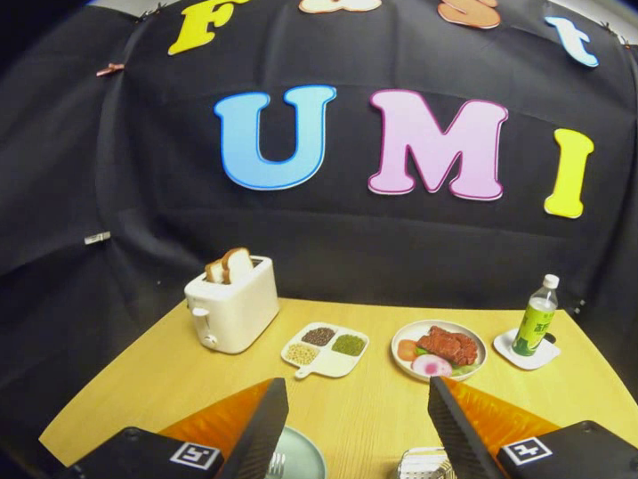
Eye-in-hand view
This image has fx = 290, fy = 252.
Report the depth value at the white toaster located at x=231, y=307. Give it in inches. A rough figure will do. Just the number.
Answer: 21
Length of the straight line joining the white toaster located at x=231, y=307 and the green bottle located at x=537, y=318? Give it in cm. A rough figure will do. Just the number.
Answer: 59
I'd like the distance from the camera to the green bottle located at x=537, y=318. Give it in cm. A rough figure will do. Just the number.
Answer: 41
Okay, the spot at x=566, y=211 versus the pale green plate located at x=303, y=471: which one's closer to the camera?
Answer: pale green plate located at x=303, y=471
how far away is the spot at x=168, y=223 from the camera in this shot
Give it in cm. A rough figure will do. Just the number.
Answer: 86
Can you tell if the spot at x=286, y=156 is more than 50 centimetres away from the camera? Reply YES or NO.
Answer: YES
